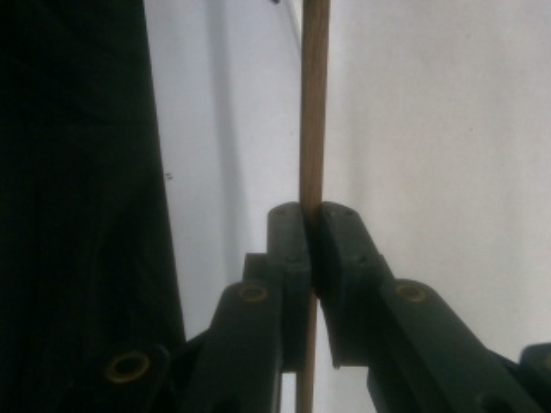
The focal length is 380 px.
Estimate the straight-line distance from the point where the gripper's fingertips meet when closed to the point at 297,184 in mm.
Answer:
54

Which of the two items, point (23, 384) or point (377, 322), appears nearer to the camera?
point (377, 322)

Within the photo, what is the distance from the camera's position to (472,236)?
0.17m

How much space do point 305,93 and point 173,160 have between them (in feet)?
0.29

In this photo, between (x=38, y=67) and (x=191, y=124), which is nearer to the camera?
(x=191, y=124)

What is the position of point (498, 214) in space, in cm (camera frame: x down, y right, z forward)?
(0.4, 10.6, 17.7)

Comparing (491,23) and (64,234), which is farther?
(64,234)

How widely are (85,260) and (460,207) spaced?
0.19m

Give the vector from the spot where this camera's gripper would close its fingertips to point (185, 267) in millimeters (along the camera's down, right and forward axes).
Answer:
(19, -47, 46)

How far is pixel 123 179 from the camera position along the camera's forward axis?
19.7 centimetres

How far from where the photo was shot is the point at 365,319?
74 millimetres

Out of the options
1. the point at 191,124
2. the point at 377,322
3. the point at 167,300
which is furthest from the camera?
the point at 167,300

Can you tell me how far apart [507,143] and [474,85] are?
0.03m

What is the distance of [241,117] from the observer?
16.0cm

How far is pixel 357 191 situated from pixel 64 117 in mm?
154

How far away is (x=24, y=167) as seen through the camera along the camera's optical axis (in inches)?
7.25

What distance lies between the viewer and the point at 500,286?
0.18 meters

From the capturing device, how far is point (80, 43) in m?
0.19

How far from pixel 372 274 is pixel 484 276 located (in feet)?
0.44

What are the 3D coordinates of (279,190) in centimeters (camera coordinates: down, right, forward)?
(-0.7, 0.2, 16.3)

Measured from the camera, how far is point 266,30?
160mm

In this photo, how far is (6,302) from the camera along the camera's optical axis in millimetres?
176

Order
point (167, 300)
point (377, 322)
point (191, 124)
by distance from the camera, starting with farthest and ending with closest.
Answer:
point (167, 300), point (191, 124), point (377, 322)

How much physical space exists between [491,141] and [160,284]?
0.17 metres

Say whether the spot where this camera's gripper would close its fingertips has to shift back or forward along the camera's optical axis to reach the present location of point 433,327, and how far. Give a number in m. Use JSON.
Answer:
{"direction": "back", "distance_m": 0.053}

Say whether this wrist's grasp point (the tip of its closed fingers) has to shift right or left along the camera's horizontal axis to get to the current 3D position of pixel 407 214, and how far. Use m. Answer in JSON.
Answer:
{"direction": "right", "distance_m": 0.051}

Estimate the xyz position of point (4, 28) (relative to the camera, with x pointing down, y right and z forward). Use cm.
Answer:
(-8.6, -13.1, 18.0)
